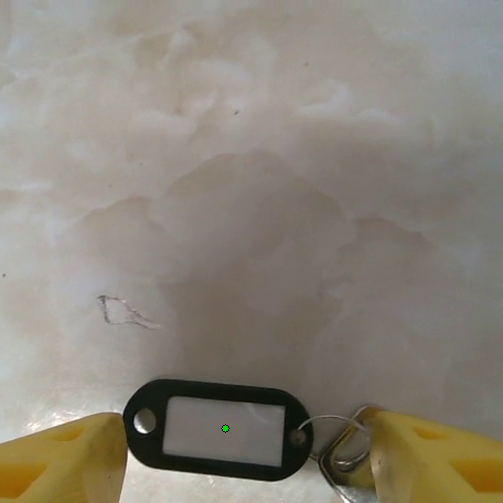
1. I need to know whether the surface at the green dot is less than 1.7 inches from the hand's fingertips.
yes
